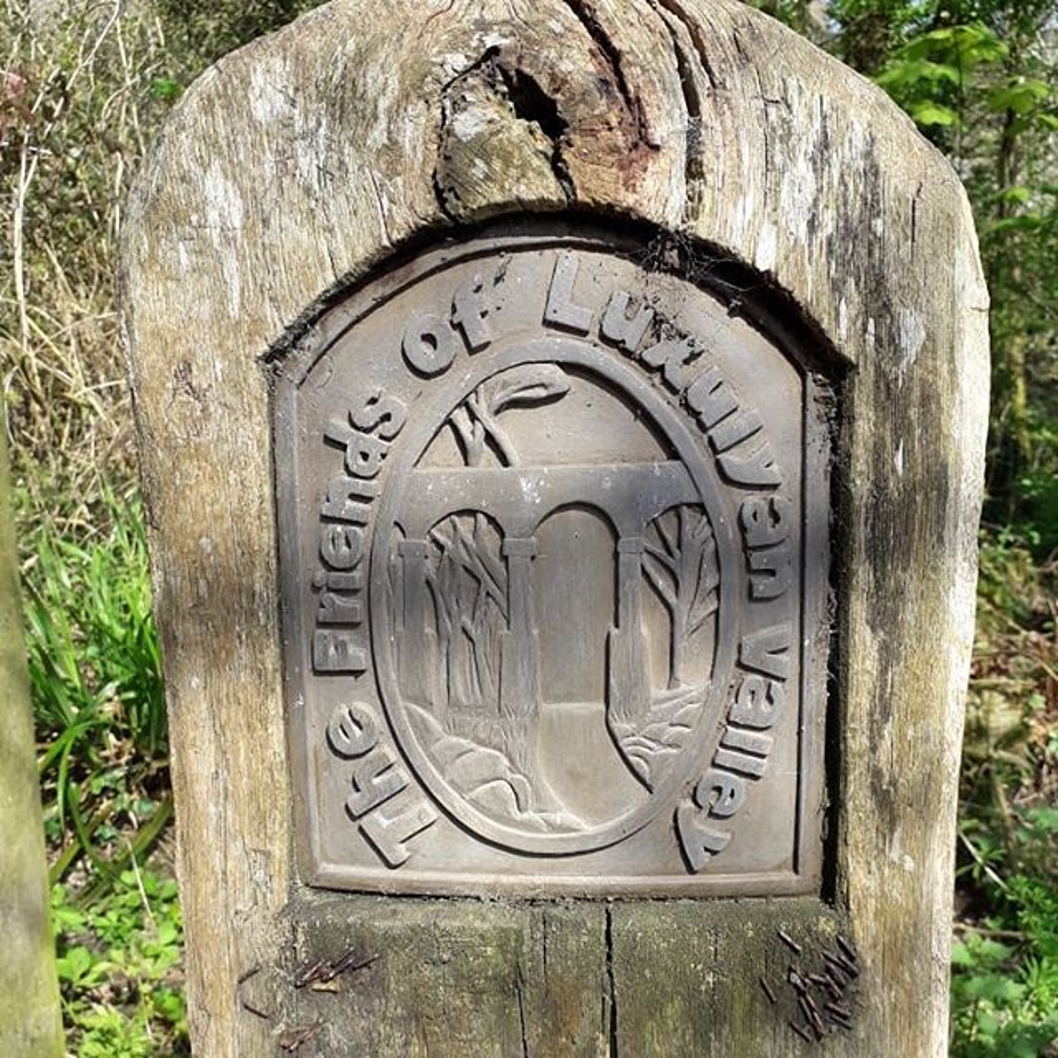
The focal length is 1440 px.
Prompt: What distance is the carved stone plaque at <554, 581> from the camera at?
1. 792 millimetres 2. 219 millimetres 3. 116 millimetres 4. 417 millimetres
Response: 4. 417 millimetres

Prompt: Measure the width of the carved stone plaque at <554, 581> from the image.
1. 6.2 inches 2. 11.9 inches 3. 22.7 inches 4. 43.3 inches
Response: 1. 6.2 inches

